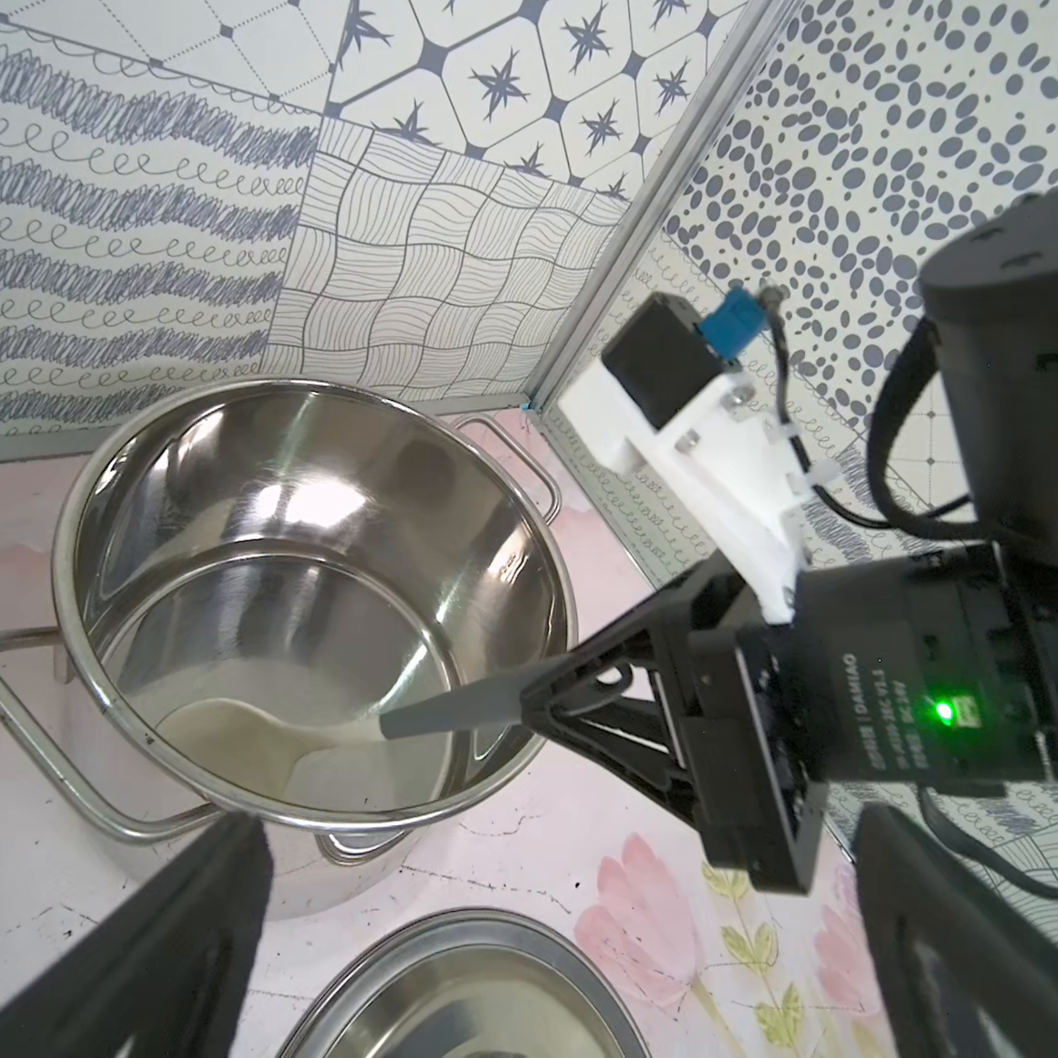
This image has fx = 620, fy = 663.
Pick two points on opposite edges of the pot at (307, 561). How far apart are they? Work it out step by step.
Physical span ≈ 23.9 cm
Opposite edges: (124, 425), (458, 813)
Span in the image = √((458 - 124)² + (813 - 425)²) = 512 px
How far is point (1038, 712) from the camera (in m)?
0.139
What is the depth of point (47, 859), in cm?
32.0
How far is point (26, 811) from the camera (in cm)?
32.7
